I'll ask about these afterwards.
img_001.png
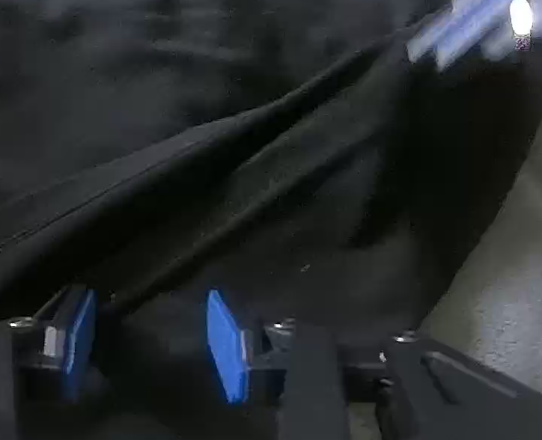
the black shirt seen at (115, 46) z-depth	8 inches.
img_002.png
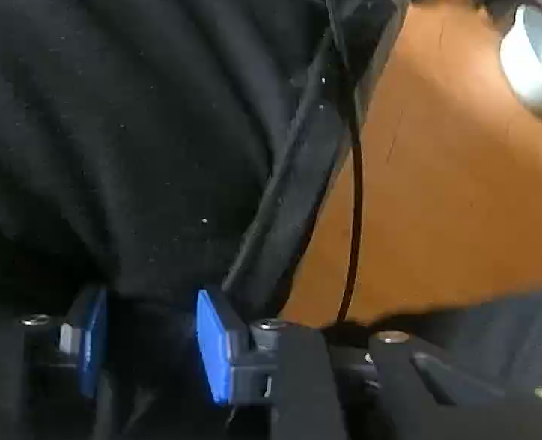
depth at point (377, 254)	38 inches.
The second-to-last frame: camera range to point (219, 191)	8 inches.
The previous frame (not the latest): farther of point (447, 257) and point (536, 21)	Point (447, 257).
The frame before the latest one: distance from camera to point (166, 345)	7 inches.
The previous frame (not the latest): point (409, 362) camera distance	4 inches.
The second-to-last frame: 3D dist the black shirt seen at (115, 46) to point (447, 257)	6 inches.
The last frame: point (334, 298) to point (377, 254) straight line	5 inches.
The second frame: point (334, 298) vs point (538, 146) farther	Point (538, 146).
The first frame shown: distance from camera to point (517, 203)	10 inches.
